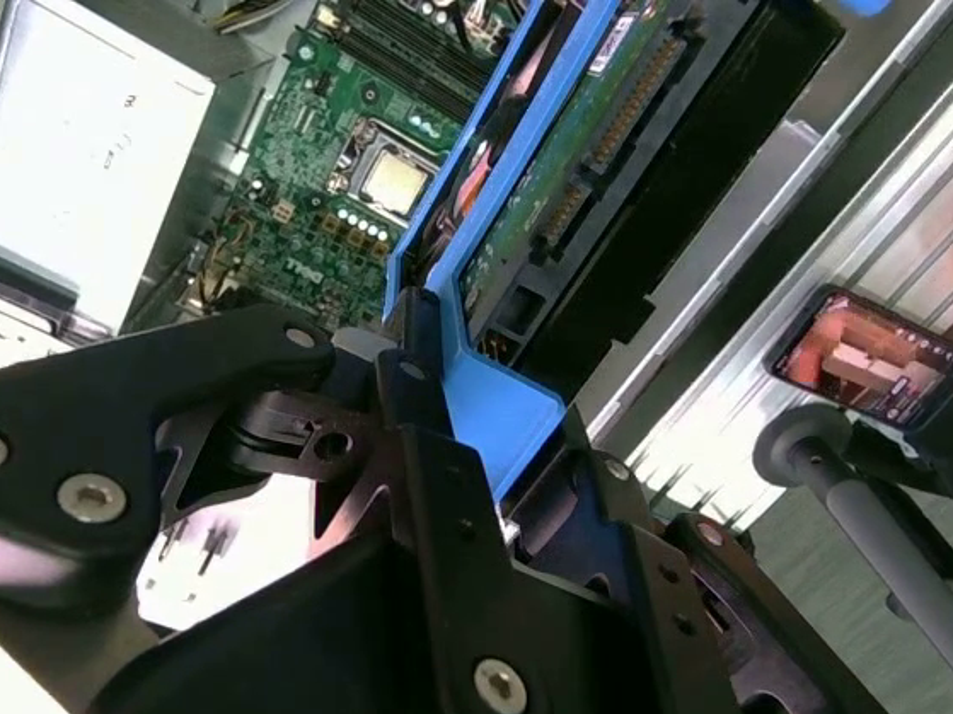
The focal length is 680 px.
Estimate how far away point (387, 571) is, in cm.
8.1
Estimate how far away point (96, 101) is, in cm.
27.6
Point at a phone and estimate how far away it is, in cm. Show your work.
Location: (849, 350)
Endpoints: (850, 408), (893, 313)
Apparent size = sqrt((893 - 850)**2 + (408 - 313)**2) = 104 px
Real size ~ 8.1 cm
Distance = focal length * real size / apparent size = 680 * 8.1 / 104 = 53.0 cm
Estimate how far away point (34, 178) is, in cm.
29.0
